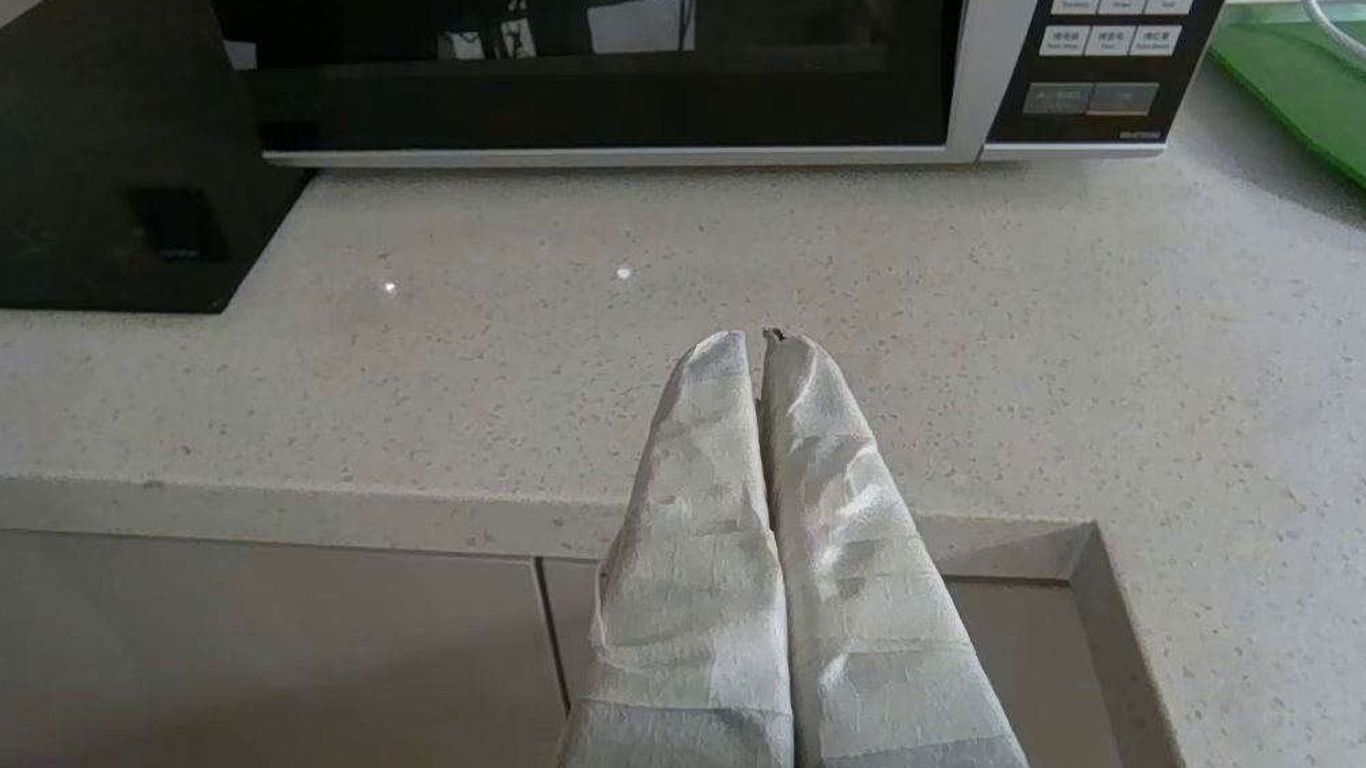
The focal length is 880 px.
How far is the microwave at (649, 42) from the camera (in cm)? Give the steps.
Real size ≈ 48.5 cm
Endpoints: (224, 42), (1206, 42)
Size in the image = 1206 − 224 = 982 px
Distance = focal length × real size / size in the image = 880 × 48.5 / 982 = 43.5 cm
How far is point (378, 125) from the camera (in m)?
0.46
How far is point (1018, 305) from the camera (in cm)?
40.1
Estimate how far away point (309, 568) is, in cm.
37.8
